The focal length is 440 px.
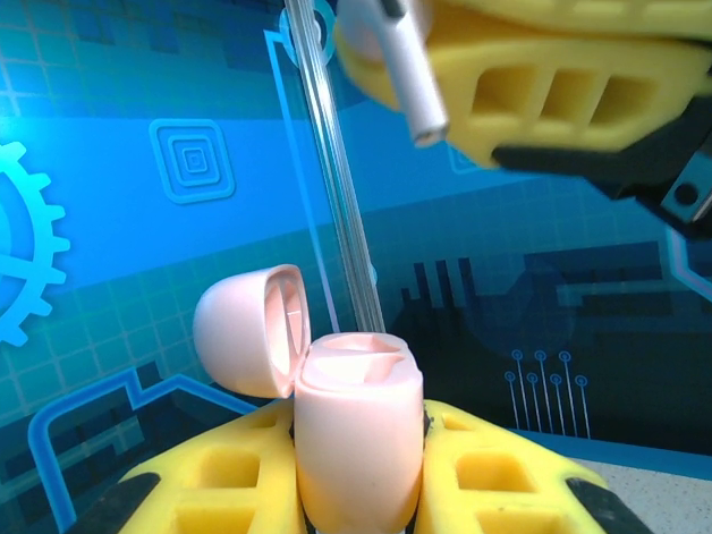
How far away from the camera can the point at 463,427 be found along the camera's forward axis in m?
0.078

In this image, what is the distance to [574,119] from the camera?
81mm

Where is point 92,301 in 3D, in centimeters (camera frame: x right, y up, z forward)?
(-30.1, -3.9, 50.0)

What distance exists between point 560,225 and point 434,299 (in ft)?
0.816

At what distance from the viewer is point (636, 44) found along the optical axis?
0.071 meters

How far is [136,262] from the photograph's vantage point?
1.785 feet

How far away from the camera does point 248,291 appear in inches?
2.61

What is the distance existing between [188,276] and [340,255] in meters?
0.317

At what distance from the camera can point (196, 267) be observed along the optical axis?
60.8 cm

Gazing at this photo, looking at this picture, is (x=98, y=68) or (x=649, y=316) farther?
(x=649, y=316)

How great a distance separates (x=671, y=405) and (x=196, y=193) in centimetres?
72.4

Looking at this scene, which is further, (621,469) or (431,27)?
(621,469)

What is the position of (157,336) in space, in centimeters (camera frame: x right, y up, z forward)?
(-25.2, -8.7, 55.5)

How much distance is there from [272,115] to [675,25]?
73.2 centimetres

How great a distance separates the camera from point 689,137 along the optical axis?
0.274 ft

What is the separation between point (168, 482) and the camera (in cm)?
6.0

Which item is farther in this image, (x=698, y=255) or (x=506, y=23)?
(x=698, y=255)

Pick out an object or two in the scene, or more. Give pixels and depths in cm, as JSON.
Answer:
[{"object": "case", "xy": [357, 421], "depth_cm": 6.4}, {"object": "earbud", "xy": [406, 64], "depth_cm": 6.3}]
